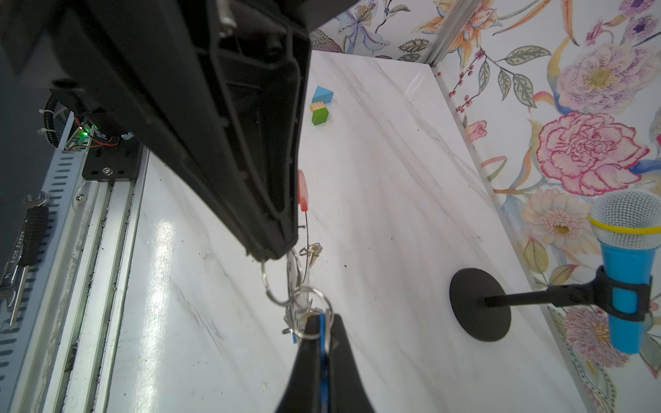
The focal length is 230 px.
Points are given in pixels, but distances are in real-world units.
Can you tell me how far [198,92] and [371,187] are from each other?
0.442 metres

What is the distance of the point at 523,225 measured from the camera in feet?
1.712

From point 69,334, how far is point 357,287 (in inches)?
15.20

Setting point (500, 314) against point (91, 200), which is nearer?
point (91, 200)

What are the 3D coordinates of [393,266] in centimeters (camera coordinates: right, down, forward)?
(12.9, 12.0, 41.7)

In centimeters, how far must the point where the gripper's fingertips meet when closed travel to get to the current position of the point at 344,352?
2.3

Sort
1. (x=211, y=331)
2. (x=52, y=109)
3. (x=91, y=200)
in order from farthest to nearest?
(x=52, y=109)
(x=91, y=200)
(x=211, y=331)

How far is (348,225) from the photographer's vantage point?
43.0 centimetres

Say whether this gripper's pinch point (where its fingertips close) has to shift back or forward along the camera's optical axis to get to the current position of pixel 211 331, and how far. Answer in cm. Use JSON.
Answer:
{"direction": "forward", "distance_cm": 22.3}

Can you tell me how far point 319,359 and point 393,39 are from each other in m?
0.812

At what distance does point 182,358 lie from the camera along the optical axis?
30.0 centimetres

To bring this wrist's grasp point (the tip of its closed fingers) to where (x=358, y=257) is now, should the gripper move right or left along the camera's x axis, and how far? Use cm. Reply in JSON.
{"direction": "right", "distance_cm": 6.5}

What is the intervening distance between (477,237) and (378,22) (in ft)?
1.897

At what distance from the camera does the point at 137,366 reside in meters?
0.287

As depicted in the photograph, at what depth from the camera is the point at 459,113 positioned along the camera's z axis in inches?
26.38

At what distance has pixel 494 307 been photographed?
0.392 metres

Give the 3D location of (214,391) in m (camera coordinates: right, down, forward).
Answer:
(-0.136, 0.234, 0.293)

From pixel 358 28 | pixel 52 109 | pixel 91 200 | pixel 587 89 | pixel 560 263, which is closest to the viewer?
pixel 91 200

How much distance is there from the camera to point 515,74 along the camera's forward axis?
526mm

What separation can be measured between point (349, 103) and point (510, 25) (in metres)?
0.403

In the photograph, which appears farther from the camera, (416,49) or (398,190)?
(416,49)

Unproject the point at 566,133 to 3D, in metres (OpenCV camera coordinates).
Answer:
(0.476, -0.112, 0.447)

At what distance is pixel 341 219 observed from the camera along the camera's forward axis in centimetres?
43.2

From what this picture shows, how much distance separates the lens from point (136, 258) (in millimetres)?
334

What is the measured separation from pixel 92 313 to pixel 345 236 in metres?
0.369

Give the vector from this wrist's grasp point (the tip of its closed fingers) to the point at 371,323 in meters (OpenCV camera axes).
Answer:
(0.080, 0.142, 0.274)

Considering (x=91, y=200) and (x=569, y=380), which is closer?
(x=91, y=200)
